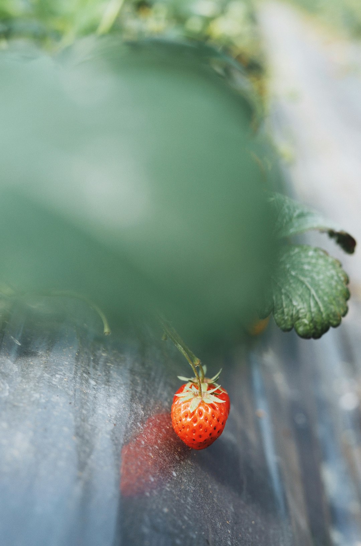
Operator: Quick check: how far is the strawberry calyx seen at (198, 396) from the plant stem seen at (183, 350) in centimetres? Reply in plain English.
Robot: The straight-line distance between the strawberry calyx seen at (198, 396) and the plant stem seen at (183, 350) is 2.3 cm.
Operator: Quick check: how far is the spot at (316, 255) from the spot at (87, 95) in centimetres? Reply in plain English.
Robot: The straight-line distance between the spot at (316, 255) and the spot at (87, 95) is 16.4 cm.
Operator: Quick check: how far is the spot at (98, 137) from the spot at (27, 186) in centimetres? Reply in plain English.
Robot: The straight-line distance between the spot at (98, 137) and the spot at (27, 186) is 3.5 cm.
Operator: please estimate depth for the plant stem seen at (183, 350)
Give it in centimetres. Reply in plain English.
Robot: Along the camera's viewing axis, the plant stem seen at (183, 350) is 26.5 cm out.
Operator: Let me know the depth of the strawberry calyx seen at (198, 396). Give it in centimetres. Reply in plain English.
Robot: The strawberry calyx seen at (198, 396) appears at a camera distance of 26.1 cm.
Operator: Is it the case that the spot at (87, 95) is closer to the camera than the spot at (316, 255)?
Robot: Yes
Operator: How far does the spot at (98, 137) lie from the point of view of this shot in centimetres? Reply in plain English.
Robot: Judging by eye, the spot at (98, 137) is 22.4 cm from the camera.
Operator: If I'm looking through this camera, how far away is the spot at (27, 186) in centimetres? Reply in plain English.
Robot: The spot at (27, 186) is at a depth of 21.9 cm.
